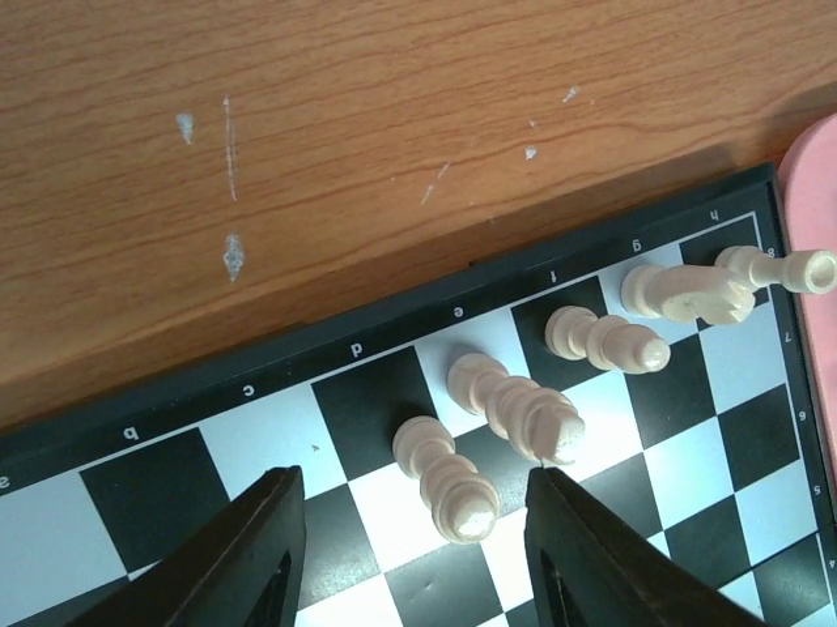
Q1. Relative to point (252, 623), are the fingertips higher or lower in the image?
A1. In the image, the fingertips appear higher than point (252, 623).

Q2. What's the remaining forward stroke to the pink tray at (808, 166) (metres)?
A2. 0.127 metres in the pointing direction.

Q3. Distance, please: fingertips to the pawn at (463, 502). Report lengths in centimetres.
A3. About 1.5 centimetres straight-line.

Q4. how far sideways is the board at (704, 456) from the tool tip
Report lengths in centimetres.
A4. From here, 10.1 centimetres right.

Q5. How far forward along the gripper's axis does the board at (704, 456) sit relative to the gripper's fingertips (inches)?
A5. Close to 2.7 inches.

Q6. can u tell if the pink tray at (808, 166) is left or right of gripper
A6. Should be right.

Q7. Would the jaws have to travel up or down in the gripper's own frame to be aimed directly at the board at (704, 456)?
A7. For pointing at the board at (704, 456), the required vertical shift in the gripper's own frame is down.

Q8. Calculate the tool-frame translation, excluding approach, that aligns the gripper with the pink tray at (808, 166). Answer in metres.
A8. It's 0.148 metres right and 0.042 metres up in the gripper's frame.

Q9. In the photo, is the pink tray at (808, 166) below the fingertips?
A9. No.

